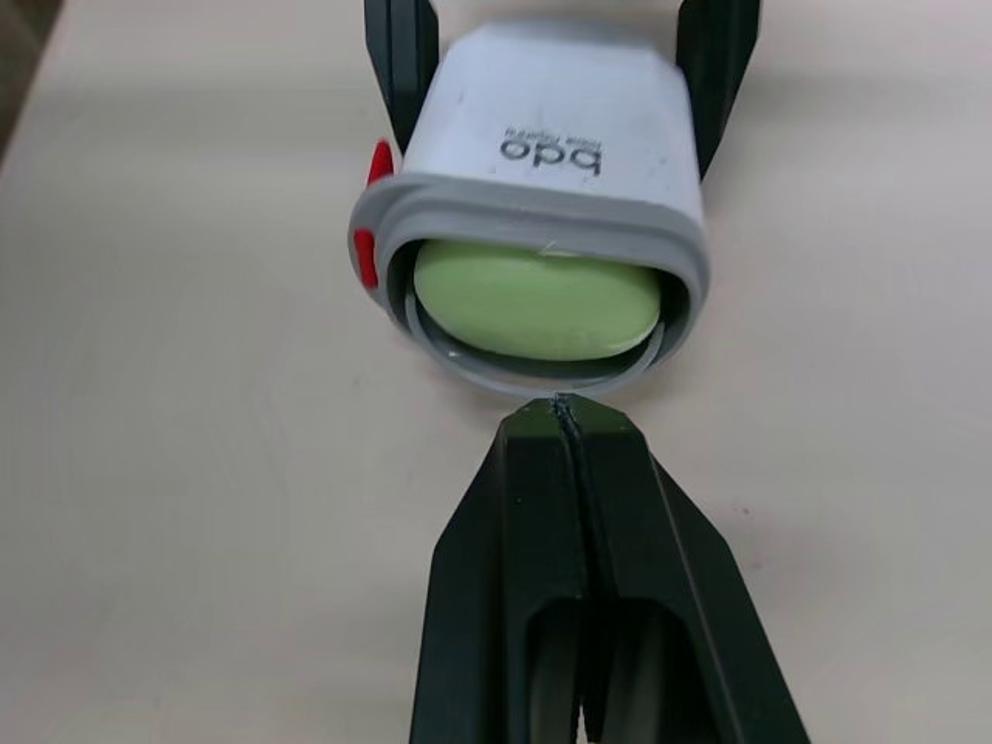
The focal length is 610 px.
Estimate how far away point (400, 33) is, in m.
0.142
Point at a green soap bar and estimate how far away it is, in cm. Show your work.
Position in the image: (504, 301)
Edges: (415, 289), (656, 321)
Span in the image = √((656 - 415)² + (321 - 289)²) = 243 px
Actual span ≈ 4.8 cm
Distance = focal length · actual span / span in the image = 610 · 4.8 / 243 = 12.0 cm
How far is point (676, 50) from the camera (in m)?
0.149
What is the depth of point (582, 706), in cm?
6.4
